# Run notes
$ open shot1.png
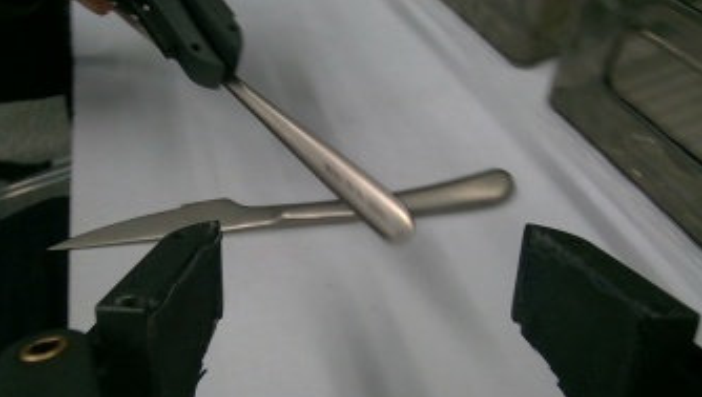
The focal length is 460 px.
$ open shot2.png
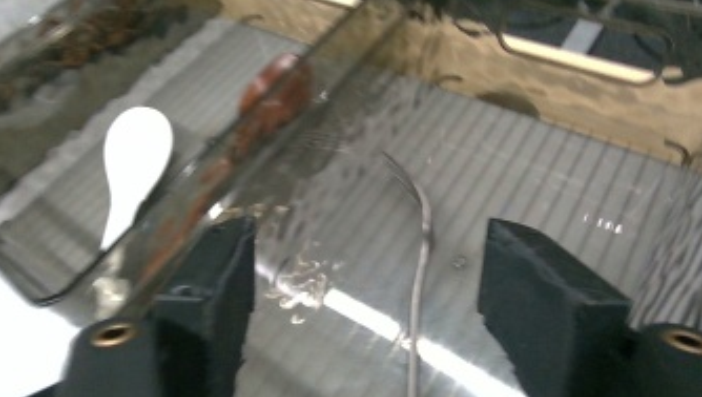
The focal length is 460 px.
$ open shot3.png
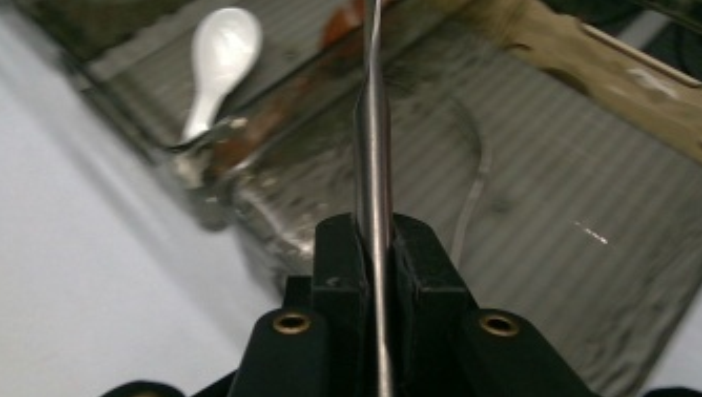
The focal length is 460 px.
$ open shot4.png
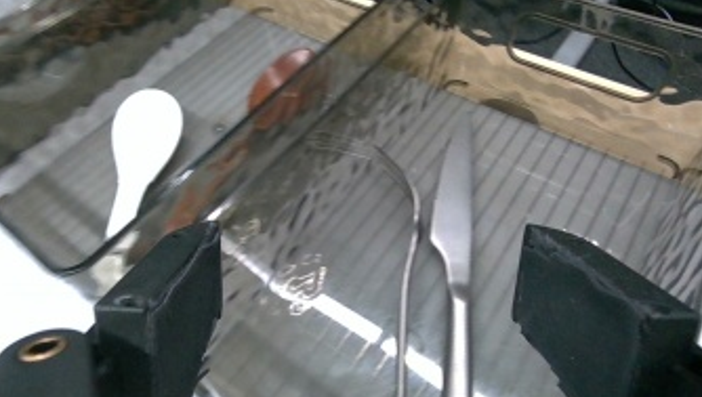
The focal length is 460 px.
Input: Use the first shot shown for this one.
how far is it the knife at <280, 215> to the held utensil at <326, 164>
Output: 0.068 metres.
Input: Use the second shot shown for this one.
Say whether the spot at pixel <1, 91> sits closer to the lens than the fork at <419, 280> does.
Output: No.
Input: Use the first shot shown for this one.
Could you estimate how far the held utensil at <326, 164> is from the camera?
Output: 0.156 metres.
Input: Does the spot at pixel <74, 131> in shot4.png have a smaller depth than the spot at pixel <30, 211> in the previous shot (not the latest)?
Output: No.
